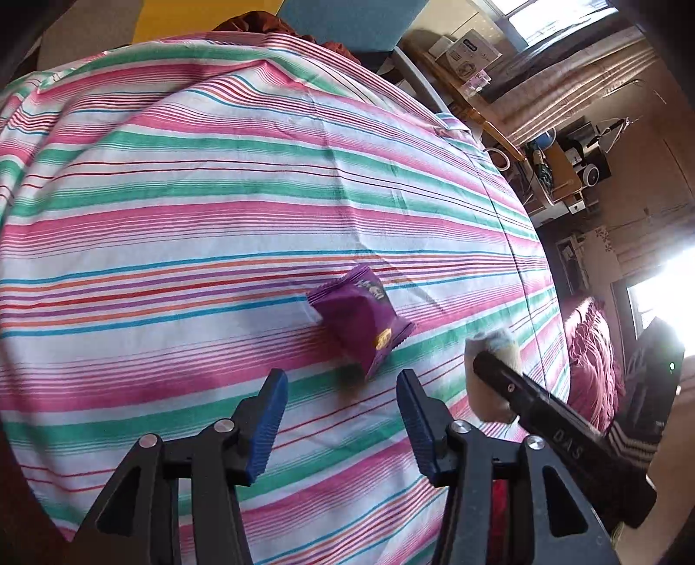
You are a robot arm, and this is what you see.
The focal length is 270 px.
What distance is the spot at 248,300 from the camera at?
5.6 inches
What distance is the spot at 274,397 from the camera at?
3.7 inches
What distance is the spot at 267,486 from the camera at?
4.5 inches
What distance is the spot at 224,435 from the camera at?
2.7 inches
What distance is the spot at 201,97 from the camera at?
5.6 inches
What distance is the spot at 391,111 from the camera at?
12.7 inches
